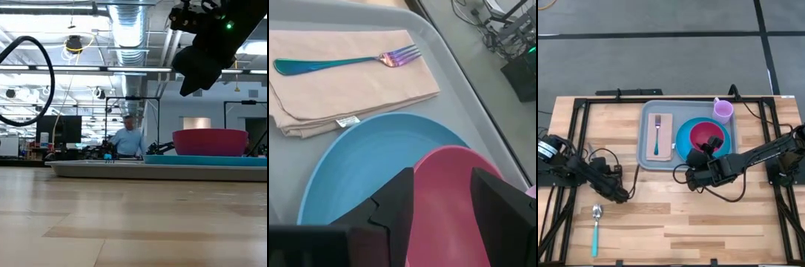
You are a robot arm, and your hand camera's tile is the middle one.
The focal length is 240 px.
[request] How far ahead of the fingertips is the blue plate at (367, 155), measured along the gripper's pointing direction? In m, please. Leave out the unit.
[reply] 0.131
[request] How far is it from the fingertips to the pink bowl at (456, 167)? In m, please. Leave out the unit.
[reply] 0.137
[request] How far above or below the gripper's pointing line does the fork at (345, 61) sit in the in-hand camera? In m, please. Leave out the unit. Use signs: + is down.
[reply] -0.037
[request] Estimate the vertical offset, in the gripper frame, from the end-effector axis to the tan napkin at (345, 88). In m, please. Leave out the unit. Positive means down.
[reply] -0.009
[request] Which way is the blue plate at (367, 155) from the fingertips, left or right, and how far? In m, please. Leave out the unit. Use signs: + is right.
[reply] -0.065
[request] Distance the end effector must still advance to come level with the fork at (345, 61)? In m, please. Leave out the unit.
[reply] 0.205
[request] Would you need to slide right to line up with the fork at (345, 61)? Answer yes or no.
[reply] No
